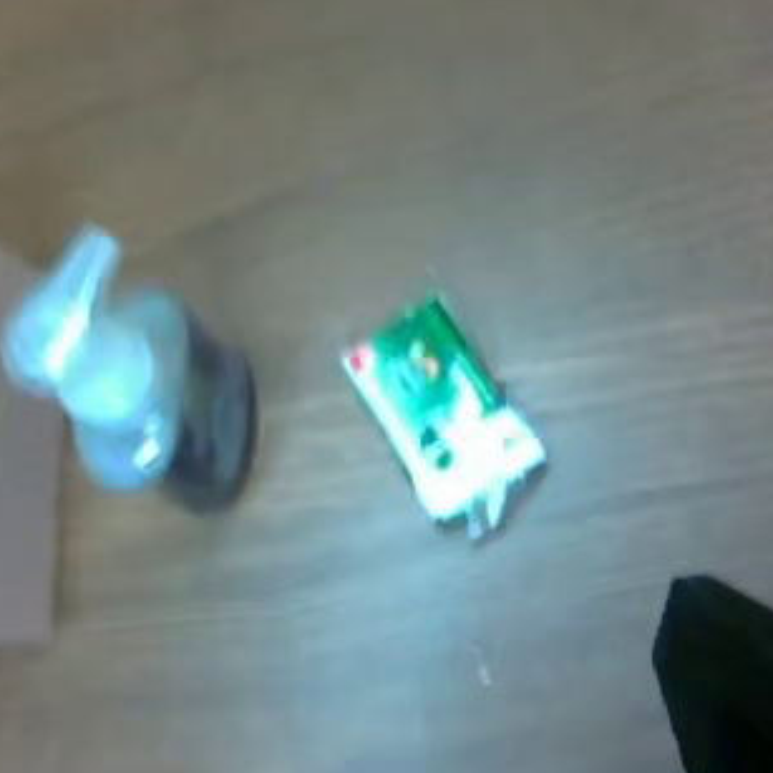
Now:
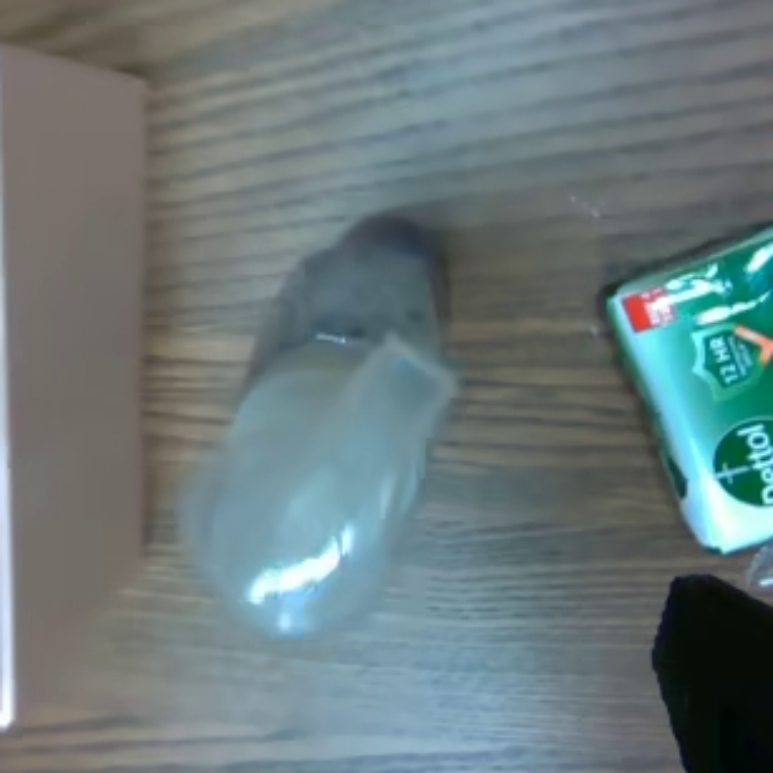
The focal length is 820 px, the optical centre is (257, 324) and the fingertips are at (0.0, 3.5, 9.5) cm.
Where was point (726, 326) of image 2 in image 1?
[406, 358]
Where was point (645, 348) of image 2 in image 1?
[364, 382]
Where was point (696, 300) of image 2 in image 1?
[385, 343]
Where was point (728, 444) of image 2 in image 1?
[426, 434]
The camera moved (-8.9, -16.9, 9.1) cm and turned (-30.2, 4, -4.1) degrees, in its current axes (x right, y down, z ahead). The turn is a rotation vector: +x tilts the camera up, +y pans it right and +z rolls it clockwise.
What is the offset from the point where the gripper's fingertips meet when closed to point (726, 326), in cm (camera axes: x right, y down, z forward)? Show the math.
In image 1: (406, 358)
Lens distortion: small
Without the rotation = (406, 358) rotated by (30.2, -4, 4.1) degrees = (375, -96)
Disparity in y = -96 - 326 = -422 px
Pixels from centre = -96 - 324 = -420 px
Depth = (focal length * move down - pixels from centre * move ahead) / disparity = (820 * (-16.9) - (-420) * 9.1) / (-422) = (-13858 - (-3822)) / (-422) = -10036 / (-422) = 23.8 cm
Right of the camera = (x - centre x) * depth / focal length = (726 - 257) * 23.8 / 820 = 13.6 cm
Down from the camera = (y - centre y) * depth / focal length = (326 - 324) * 23.8 / 820 = 0.1 cm
From the fingertips = (right, down, depth) - fingertips = (13.6, 0.1, 23.8) - (0.0, 3.5, 9.5) = (13.6, -3.4, 14.3) cm
Between the fingers? no
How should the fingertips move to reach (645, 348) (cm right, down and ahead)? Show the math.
In image 1: (364, 382)
Lens distortion: small
Without the rotation = (364, 382) rotated by (30.2, -4, 4.1) degrees = (325, -71)
Disparity in y = -71 - 348 = -419 px
Pixels from centre = -71 - 324 = -395 px
Depth = (focal length * move down - pixels from centre * move ahead) / disparity = (820 * (-16.9) - (-395) * 9.1) / (-419) = (-13858 - (-3594.5)) / (-419) = -10263.5 / (-419) = 24.5 cm
Right of the camera = (x - centre x) * depth / focal length = (645 - 257) * 24.5 / 820 = 11.6 cm
Down from the camera = (y - centre y) * depth / focal length = (348 - 324) * 24.5 / 820 = 0.7 cm
From the fingertips = (right, down, depth) - fingertips = (11.6, 0.7, 24.5) - (0.0, 3.5, 9.5) = (11.6, -2.8, 15.0) cm
Between the fingers? no
